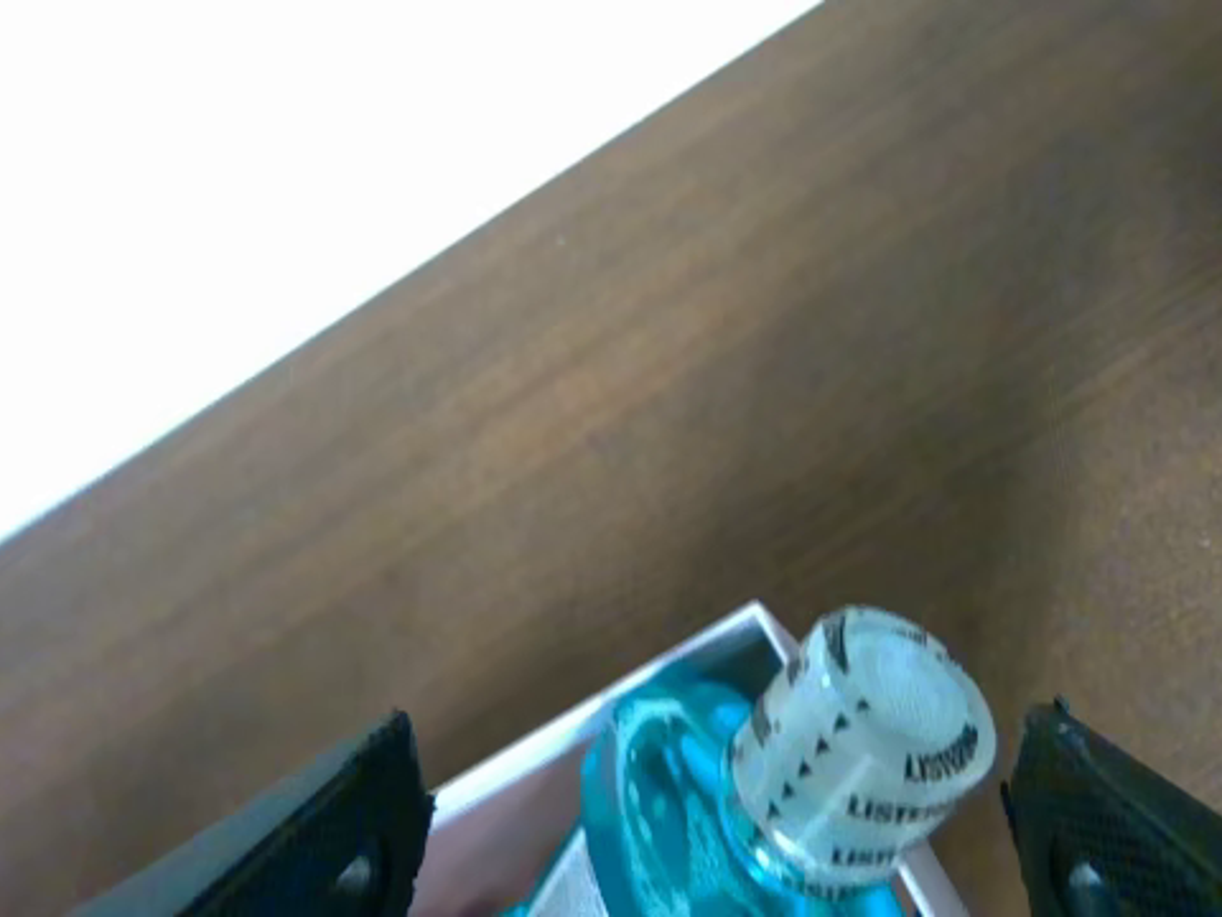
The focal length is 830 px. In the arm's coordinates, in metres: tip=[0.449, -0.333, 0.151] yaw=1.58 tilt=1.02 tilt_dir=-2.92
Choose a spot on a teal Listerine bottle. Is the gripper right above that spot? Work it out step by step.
Teal Listerine bottle: at (759, 806)
Spot straight below the gripper: (786, 790)
Error right in the picture ≈ -0.006 m
Error up in the picture ≈ -0.001 m
Picture right, in the arm's axes = (cos(yaw), sin(yaw)) = (cos(1.58), sin(1.58)) = (-0.009, 1.000)
Picture up, in the arm's axes = (-sin(yaw), cos(yaw)) = (-1.000, -0.009)
Move = error right × picture right + error up × picture up = -0.006 × (-0.009, 1.000) + (-0.001) × (-1.000, -0.009) = (0.001, -0.006) m
Target = tip + move = (0.449, -0.333) + (0.001, -0.006) = (0.450, -0.339) m
Distance to move = √(0.001² + (-0.006)²) = 0.006 m
Lined up (within 0.02 m)? 0.006 < 0.02, so yes
